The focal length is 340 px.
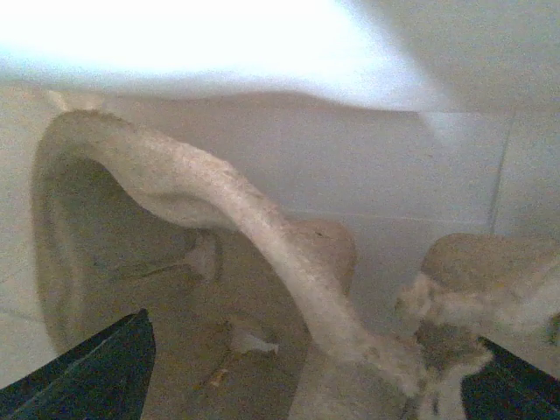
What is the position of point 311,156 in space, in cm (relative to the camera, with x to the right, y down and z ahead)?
(1.4, -2.1, 13.2)

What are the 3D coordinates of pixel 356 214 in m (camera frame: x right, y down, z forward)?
(0.032, 0.001, 0.136)

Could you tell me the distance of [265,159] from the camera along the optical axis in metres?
0.133

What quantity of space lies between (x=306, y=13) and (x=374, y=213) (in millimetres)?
77

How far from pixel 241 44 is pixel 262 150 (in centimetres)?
3.9

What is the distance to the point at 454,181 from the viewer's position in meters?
0.130

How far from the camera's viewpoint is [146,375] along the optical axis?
0.090 meters

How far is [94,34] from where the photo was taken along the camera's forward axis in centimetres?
12.6

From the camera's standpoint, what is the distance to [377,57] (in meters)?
0.120

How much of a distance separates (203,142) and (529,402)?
0.120 m

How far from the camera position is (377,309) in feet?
0.481

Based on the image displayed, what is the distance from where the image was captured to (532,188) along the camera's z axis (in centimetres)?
12.8

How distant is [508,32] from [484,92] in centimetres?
2.0

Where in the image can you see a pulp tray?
(262, 289)

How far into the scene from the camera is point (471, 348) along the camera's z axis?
6.9cm
